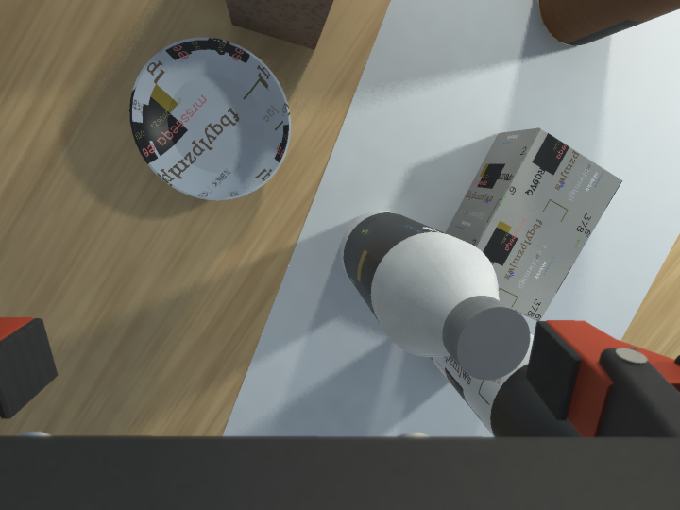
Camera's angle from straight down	16°
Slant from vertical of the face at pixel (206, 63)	51°
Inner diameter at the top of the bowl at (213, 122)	9.3 cm
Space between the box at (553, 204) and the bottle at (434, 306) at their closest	1.1 cm
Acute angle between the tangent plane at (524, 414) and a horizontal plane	61°
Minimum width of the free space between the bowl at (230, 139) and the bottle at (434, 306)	6.7 cm
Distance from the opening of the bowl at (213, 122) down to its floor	1.8 cm
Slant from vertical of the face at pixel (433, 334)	30°
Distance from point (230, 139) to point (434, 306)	17.9 cm
